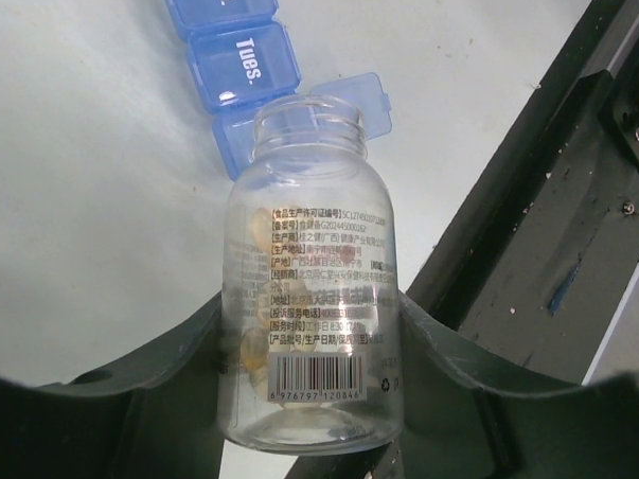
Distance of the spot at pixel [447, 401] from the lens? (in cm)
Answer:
Estimated at 7.8 centimetres.
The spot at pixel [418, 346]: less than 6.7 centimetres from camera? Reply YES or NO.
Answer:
NO
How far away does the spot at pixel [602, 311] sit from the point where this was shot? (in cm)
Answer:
Depth: 29.8 centimetres.
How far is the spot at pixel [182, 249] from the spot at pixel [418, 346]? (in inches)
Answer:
That's roughly 4.3 inches.
